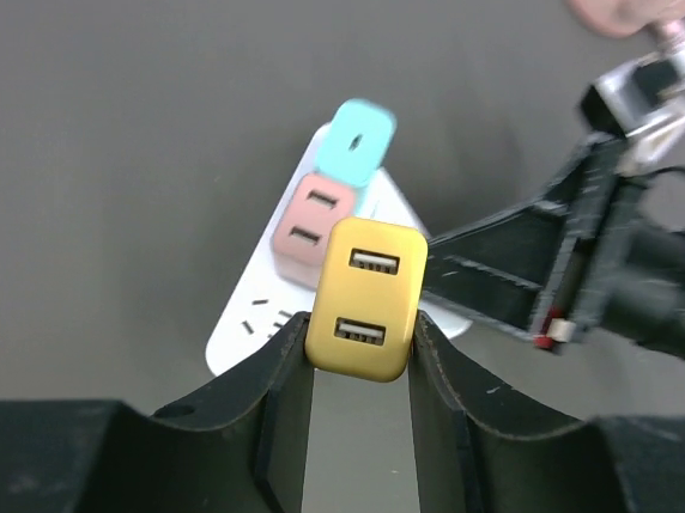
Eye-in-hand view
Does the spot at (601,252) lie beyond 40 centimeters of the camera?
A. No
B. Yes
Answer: A.
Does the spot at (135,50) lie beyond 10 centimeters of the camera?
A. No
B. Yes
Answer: B.
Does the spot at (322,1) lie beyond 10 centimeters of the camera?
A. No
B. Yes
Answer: B.
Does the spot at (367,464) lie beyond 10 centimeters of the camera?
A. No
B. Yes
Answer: B.
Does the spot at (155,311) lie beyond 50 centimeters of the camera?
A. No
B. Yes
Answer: A.
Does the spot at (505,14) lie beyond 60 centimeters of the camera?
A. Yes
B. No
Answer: B.
